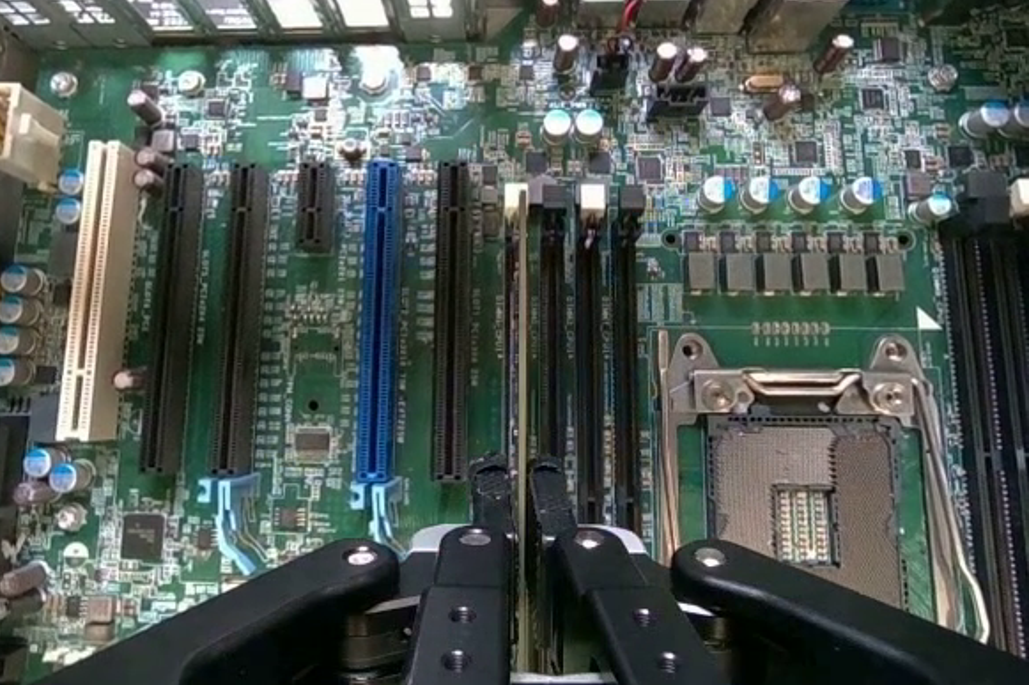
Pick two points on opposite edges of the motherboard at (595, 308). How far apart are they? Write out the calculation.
Actual span: about 26.7 cm
Endpoints: (11, 337), (947, 292)
Span in the image = sqrt((947 - 11)^2 + (337 - 292)^2) = 937 px
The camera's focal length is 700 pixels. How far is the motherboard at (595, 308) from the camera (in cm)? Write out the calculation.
Distance from the camera = focal length * actual span / span in the image = 700 * 26.7 / 937 = 19.9 cm
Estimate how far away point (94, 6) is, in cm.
20.1
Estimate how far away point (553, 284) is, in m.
0.198
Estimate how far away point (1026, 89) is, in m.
0.204
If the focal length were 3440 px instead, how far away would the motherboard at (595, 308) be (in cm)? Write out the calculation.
Distance from the camera = focal length * actual span / span in the image = 3440 * 26.7 / 937 = 98.0 cm
